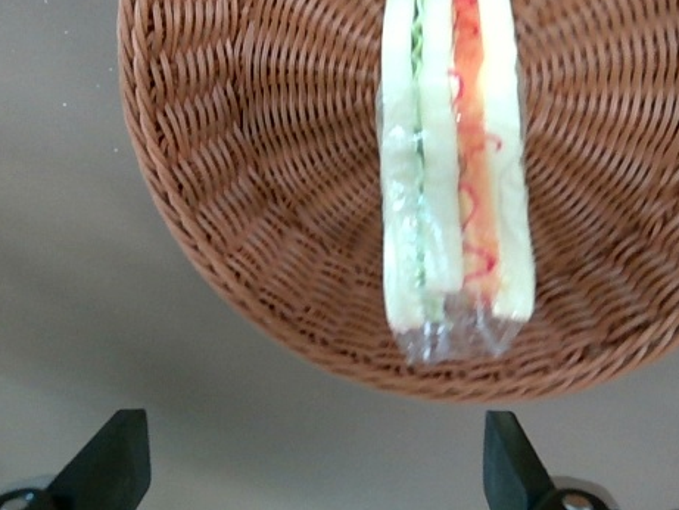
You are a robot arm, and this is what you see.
- Given 9 centimetres, is pixel (x=445, y=264) nearer the camera than that?
A: Yes
B: No
- B
- If you measured from the camera, would pixel (x=240, y=89) or pixel (x=55, y=215) be closer?
A: pixel (x=240, y=89)
B: pixel (x=55, y=215)
- A
- What's the distance to pixel (x=254, y=128) from the camera position?
A: 14 centimetres
B: 7 centimetres
C: 3 centimetres
D: 29 centimetres
- D
- How far is pixel (x=644, y=392) from me, looking through this camera?
A: 15 centimetres
B: 8 centimetres
C: 32 centimetres
D: 65 centimetres
- C
- how about pixel (x=184, y=311), is it farther than 50 centimetres from the camera
A: Yes
B: No
- B
- Please determine how far apart pixel (x=240, y=89) and pixel (x=55, y=215) are.
A: 15 centimetres
B: 8 centimetres
- A
- Say the depth of pixel (x=436, y=186).
A: 10 centimetres
B: 19 centimetres
C: 38 centimetres
D: 76 centimetres
- B
- Distance from pixel (x=254, y=128) to pixel (x=644, y=392)?
A: 26 centimetres
B: 16 centimetres
- A
